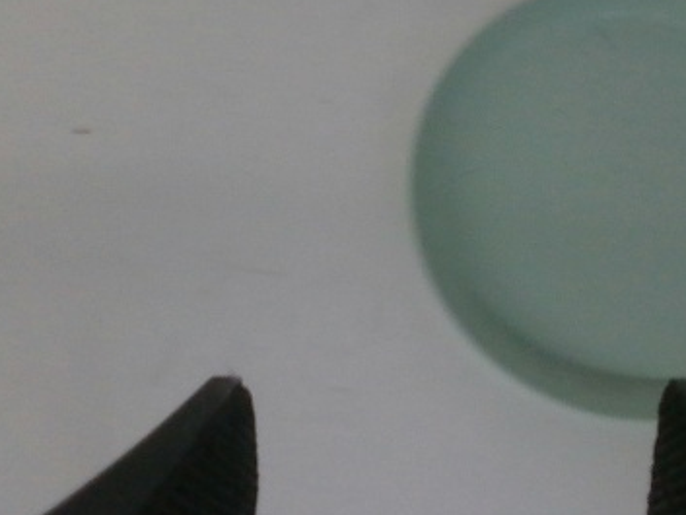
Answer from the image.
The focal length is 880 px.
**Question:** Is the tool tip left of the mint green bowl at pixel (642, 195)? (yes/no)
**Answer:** Yes

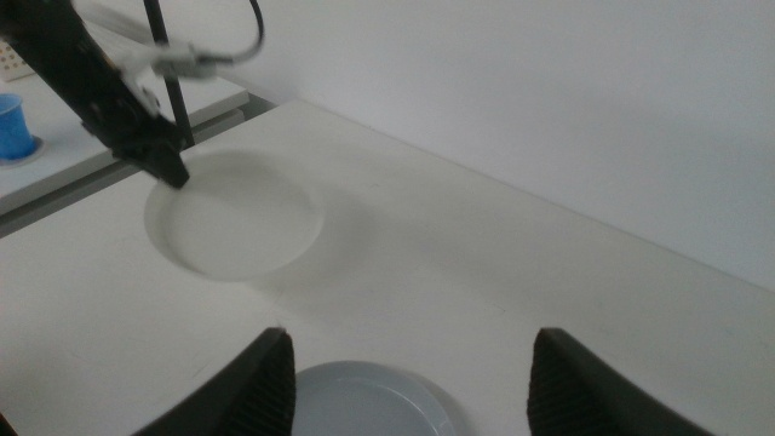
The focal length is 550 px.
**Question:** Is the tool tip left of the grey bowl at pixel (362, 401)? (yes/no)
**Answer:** No

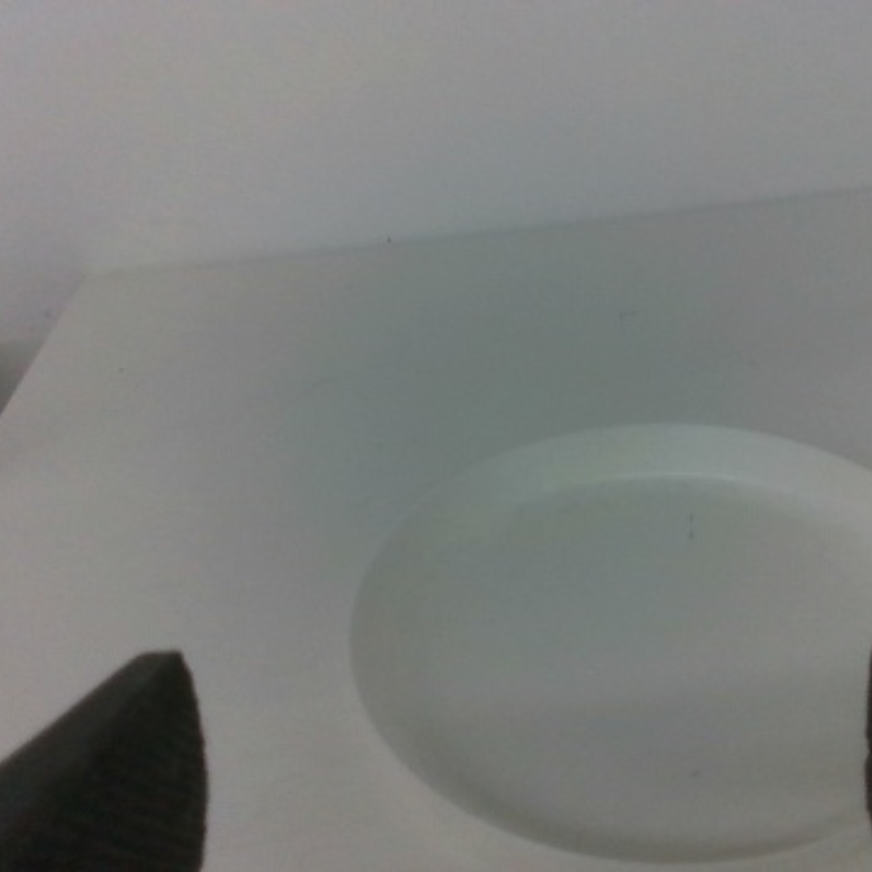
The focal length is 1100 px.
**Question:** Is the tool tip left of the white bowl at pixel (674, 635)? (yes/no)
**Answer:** Yes

